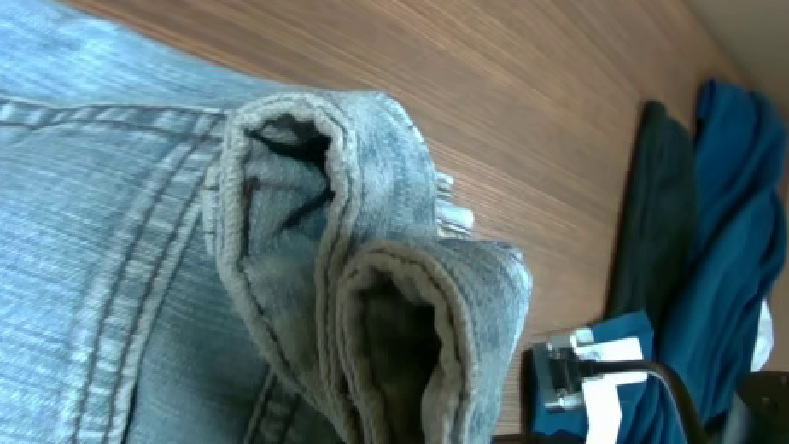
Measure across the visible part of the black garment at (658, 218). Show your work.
True span ~ 17.9 cm
Opposite edges: (643, 309), (675, 122)
Span in pixels = sqrt((675 - 643)**2 + (309 - 122)**2) = 190 px
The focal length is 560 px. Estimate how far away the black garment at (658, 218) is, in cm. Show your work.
Depth = focal length * true span / span in pixels = 560 * 17.9 / 190 = 52.8 cm
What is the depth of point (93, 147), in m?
0.202
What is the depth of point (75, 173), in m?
0.196
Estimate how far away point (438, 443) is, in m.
0.076
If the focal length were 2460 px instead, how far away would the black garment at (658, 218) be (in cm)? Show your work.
Depth = focal length * true span / span in pixels = 2460 * 17.9 / 190 = 231.8 cm
